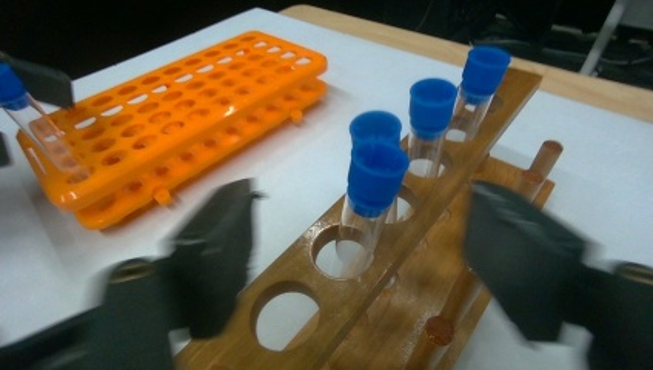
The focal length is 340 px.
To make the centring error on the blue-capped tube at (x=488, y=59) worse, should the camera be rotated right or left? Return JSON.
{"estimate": "left"}
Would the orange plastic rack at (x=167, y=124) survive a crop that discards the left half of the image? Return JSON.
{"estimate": "no"}
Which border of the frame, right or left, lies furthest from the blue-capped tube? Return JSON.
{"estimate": "left"}
